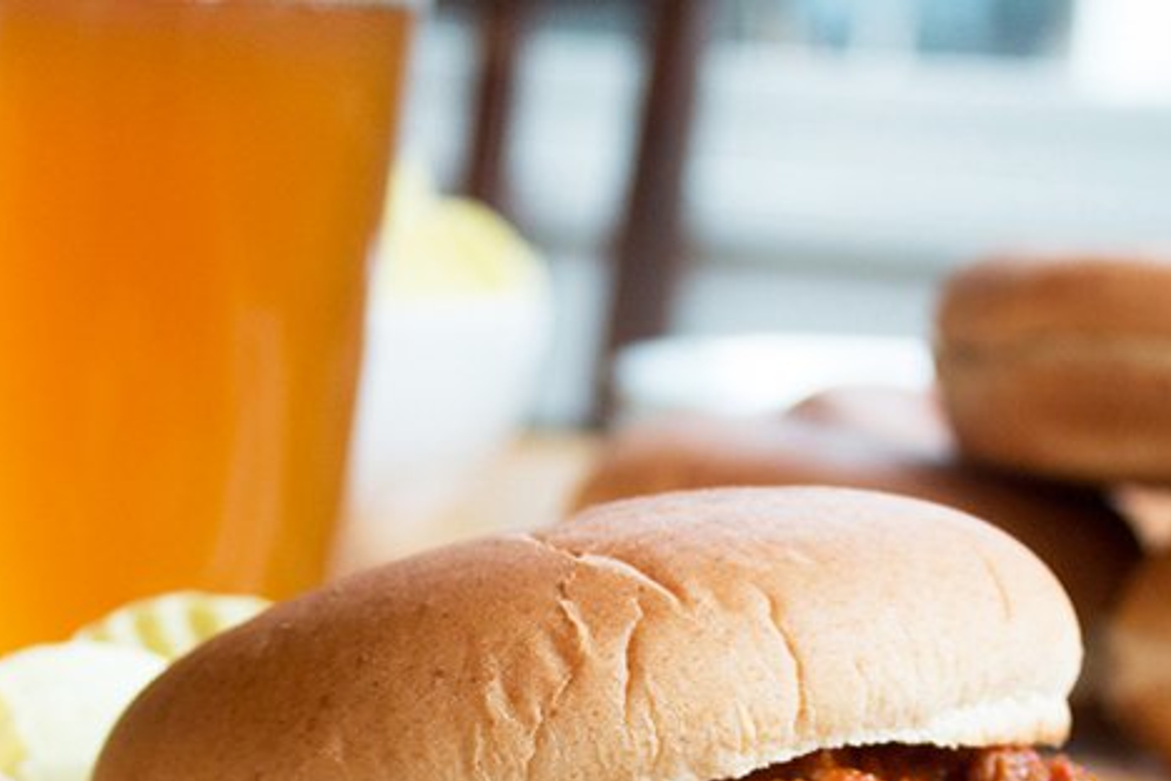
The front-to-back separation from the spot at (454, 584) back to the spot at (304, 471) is twenty centimetres.
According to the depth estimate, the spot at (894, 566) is thirty-eight centimetres from the camera.
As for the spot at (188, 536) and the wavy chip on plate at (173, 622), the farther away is the spot at (188, 536).
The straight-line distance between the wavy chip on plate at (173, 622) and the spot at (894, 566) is twelve centimetres.
